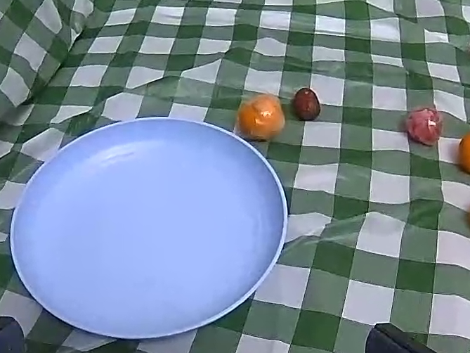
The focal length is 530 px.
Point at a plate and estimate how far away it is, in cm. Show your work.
Location: (151, 226)
Endpoints: (10, 228), (285, 228)
Size in pixels = 285 − 10 = 275 px
Real size ≈ 20.0 cm
Depth = focal length × real size / size in pixels = 530 × 20.0 / 275 = 38.5 cm
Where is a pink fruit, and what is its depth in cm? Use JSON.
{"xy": [424, 122], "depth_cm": 42.4}
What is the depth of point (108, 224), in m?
0.395
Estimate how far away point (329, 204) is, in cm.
39.8
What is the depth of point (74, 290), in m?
0.359
